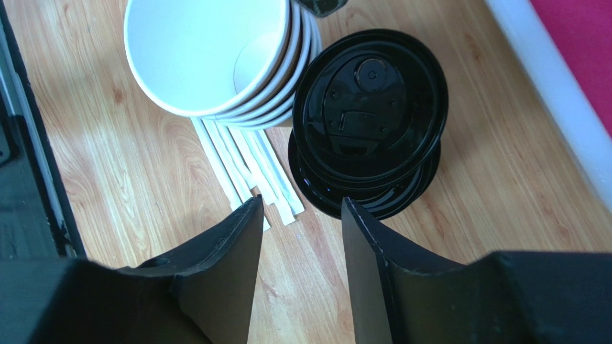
Measured from the camera, point (x=400, y=83) is 179 millimeters away.
Measured from the camera, point (x=535, y=324) is 30 millimeters away.
Measured from the camera, point (x=234, y=55) is 225 millimeters away.
Measured from the camera, point (x=62, y=71) is 361 millimeters away.
Measured from the camera, point (x=64, y=188) is 366 millimeters away.
Measured from the camera, point (x=439, y=245) is 247 millimeters away.
